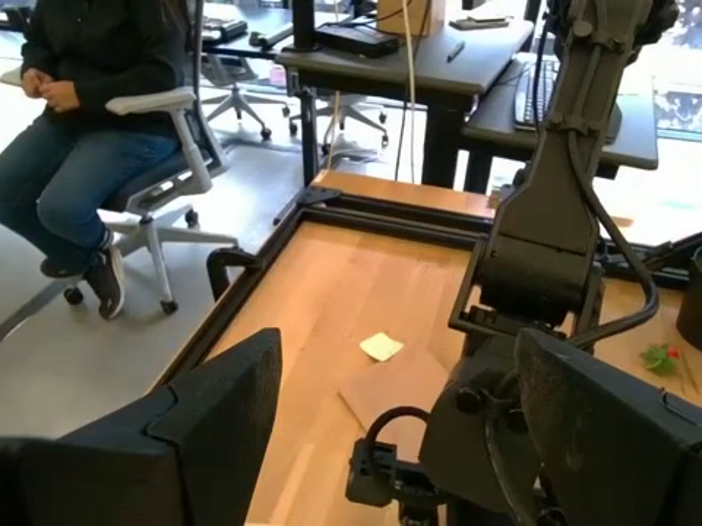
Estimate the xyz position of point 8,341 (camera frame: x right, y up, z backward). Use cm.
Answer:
(-122.1, -27.9, -168.4)

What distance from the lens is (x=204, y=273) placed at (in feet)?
6.508

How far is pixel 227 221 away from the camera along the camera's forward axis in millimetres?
2245

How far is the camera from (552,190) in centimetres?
30.2

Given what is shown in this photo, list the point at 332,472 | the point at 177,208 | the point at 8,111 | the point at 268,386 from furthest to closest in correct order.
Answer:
the point at 8,111 → the point at 177,208 → the point at 332,472 → the point at 268,386

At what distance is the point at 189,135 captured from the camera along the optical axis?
142.2 centimetres

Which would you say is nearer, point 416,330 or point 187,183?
point 416,330

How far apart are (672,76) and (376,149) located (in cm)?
186.1

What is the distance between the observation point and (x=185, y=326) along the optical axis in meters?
1.747

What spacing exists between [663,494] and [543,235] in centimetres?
25.2

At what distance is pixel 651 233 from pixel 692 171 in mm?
2514

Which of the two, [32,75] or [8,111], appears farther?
[8,111]

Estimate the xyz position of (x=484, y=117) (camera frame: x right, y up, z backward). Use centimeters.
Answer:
(26.6, 28.9, -93.6)

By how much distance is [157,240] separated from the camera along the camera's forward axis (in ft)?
5.919

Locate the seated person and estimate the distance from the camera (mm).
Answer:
[92, 103], 1327 mm

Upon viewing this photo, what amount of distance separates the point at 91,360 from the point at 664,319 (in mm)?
1669

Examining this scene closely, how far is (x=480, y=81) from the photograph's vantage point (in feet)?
2.938

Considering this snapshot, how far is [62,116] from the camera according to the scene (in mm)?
1403
